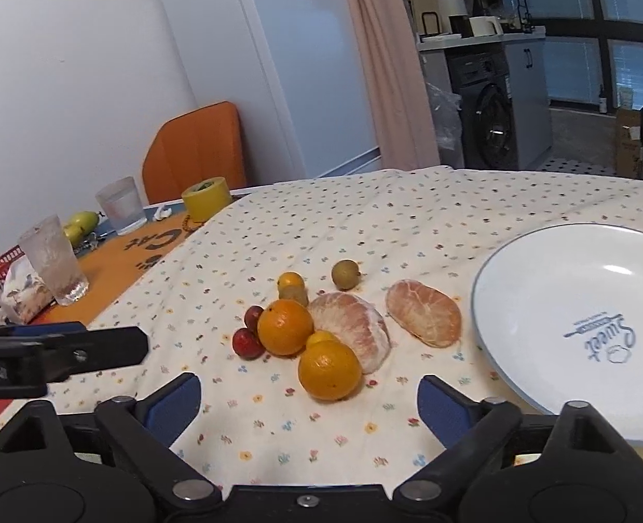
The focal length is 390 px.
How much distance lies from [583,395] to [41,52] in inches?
62.46

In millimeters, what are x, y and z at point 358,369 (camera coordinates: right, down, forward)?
(24, 68, 237)

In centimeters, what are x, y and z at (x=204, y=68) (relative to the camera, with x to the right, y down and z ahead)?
(-40.0, -67.7, 118.9)

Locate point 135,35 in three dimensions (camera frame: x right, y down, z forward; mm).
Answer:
(-679, -861, 1147)

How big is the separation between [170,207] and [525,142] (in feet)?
6.866

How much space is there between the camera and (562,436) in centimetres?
6.6

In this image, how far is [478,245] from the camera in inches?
14.03

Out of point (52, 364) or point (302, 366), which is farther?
point (302, 366)

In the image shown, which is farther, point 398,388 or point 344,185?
point 344,185

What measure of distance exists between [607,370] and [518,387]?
0.087 meters

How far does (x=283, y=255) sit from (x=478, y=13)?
8.919 feet

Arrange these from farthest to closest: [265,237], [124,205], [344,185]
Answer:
1. [124,205]
2. [344,185]
3. [265,237]

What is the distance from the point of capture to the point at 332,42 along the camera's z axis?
1067 mm

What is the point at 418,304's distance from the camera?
28.2cm

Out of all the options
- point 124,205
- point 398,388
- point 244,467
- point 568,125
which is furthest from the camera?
point 568,125

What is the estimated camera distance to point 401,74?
1.206m

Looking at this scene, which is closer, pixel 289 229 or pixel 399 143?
pixel 289 229

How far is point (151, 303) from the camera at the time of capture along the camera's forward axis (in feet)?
1.373

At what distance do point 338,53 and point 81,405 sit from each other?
1151 mm

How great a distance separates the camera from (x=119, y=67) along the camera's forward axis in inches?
45.31

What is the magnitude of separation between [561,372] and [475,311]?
0.072 m

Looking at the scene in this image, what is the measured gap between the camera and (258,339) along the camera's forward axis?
299mm

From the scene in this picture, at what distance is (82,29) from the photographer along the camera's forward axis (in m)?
1.013
